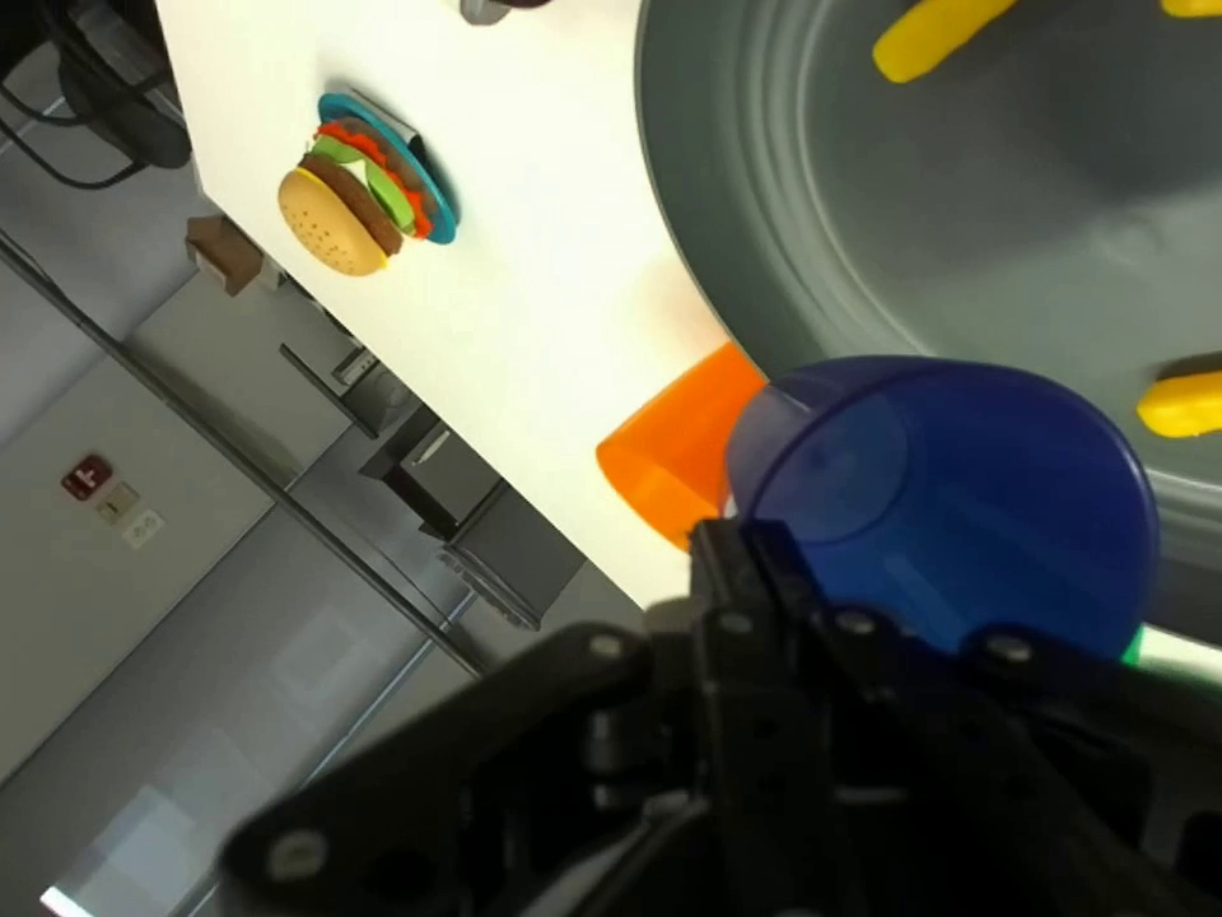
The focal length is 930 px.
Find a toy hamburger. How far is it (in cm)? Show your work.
Position in the image: (359, 195)
Edge pixels: (286, 217), (422, 151)
Apparent size = √((422 - 286)² + (217 - 151)²) = 151 px
Physical size ≈ 7.7 cm
Distance from the camera = focal length × physical size / apparent size = 930 × 7.7 / 151 = 47.4 cm
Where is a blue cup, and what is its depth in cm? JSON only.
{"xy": [952, 485], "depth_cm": 20.3}
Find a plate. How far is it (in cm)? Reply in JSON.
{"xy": [1072, 212], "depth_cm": 23.3}
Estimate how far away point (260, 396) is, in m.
3.076
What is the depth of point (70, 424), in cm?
293.5
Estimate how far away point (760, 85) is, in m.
0.259
